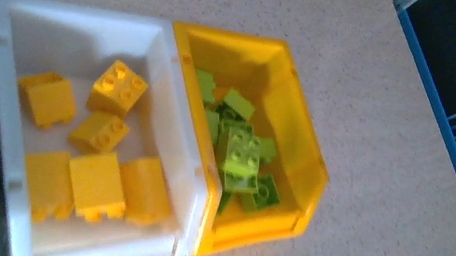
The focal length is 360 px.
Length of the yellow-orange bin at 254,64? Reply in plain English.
The longest side of the yellow-orange bin at 254,64 is approximately 7.2 inches.
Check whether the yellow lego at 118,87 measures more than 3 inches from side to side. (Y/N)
N.
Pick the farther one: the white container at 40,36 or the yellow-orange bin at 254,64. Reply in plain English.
Of the white container at 40,36 and the yellow-orange bin at 254,64, the more remote from the camera is the yellow-orange bin.
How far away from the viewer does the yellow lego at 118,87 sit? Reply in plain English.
The camera sees the yellow lego at 118,87 at a depth of 11.1 inches.
